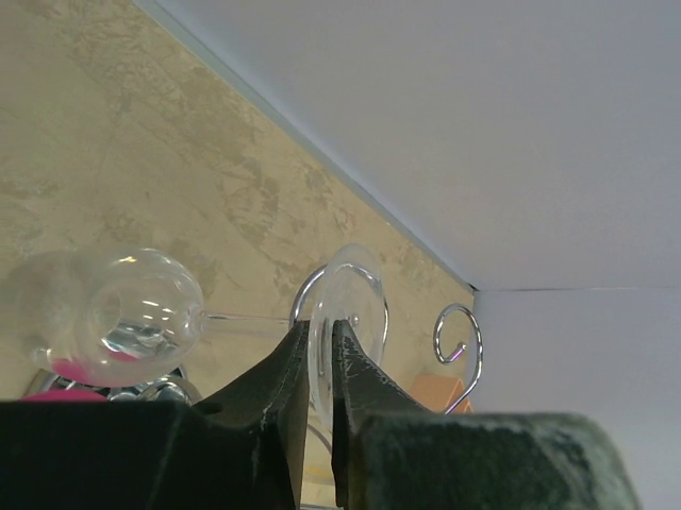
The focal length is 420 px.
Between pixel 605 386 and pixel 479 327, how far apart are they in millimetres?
304

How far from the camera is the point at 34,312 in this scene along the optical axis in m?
0.362

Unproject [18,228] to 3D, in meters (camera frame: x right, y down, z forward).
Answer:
(-0.282, -0.026, 0.352)

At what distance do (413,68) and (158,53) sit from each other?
0.292 metres

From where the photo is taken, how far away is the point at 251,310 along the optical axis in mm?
533

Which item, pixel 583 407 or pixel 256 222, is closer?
pixel 256 222

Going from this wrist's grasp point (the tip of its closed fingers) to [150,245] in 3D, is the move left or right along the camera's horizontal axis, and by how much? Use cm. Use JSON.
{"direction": "left", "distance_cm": 20.0}

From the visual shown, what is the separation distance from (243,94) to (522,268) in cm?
69.2

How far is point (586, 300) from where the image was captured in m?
0.937

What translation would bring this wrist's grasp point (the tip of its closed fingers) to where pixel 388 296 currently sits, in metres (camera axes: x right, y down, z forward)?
(0.088, 0.046, 0.623)

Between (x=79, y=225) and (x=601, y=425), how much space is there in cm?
95.7

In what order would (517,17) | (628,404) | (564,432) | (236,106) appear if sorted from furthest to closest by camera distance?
(628,404)
(236,106)
(517,17)
(564,432)

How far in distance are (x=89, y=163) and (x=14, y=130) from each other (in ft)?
0.200

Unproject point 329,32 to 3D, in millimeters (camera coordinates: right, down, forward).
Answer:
(-19, -259, 470)

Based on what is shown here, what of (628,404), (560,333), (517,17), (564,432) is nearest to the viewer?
(564,432)

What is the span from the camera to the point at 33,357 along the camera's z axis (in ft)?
1.156

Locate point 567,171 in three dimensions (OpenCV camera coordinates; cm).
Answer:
(32.2, -12.7, 59.7)

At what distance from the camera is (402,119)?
57.5 centimetres

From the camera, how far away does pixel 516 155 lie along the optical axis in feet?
1.934

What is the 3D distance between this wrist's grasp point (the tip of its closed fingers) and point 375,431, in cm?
11.7

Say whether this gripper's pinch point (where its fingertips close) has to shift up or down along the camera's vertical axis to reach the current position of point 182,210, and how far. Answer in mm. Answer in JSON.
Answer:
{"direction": "up", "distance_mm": 79}

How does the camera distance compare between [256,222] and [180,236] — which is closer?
[180,236]

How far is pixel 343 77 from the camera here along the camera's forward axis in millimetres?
526

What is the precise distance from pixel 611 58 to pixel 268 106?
1.365ft

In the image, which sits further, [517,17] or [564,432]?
[517,17]

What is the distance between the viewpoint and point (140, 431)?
0.104 feet

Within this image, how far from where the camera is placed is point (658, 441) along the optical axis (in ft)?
2.506
